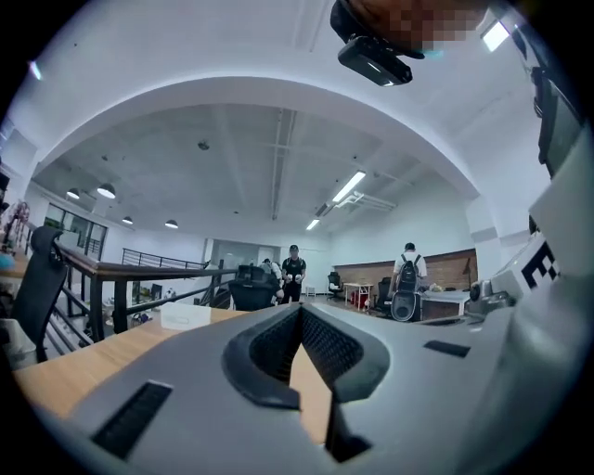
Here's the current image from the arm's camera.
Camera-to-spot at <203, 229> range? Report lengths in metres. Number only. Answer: 4.91
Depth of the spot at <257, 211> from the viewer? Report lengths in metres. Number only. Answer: 5.53
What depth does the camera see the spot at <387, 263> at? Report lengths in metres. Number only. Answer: 3.29
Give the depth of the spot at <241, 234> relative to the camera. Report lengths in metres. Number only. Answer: 5.33
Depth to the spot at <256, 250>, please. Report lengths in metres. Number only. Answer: 5.62
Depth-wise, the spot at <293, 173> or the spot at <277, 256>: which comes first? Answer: spot at <293, 173>
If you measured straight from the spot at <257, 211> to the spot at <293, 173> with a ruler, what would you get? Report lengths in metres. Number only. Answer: 2.77
